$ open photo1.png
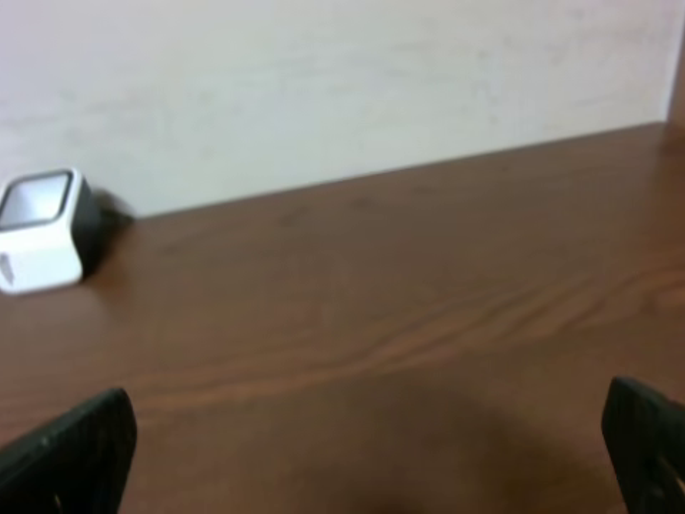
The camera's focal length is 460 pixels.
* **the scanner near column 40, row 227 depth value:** 450 mm.
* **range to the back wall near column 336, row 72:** 525 mm.
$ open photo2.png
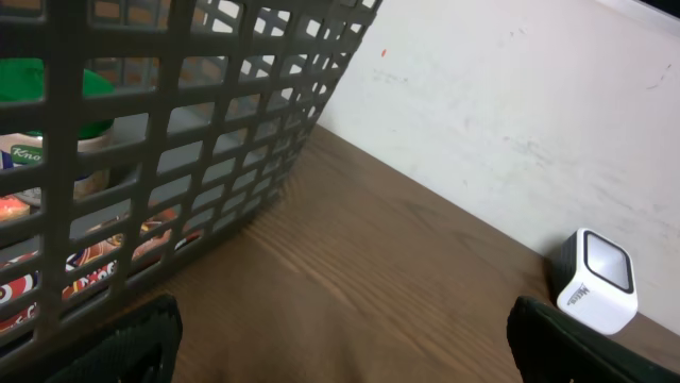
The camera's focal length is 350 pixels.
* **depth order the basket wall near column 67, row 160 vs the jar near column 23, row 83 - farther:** The jar.
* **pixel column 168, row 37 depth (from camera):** 110 mm.
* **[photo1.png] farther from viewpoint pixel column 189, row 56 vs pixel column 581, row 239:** Pixel column 189, row 56.
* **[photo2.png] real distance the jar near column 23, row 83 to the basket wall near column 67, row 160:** 164 mm.
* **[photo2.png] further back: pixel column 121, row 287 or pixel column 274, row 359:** Pixel column 274, row 359.
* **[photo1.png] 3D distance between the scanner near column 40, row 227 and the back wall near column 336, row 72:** 343 mm.
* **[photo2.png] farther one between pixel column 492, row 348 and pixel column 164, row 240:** Pixel column 492, row 348.
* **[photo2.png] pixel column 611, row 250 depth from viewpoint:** 491 mm.
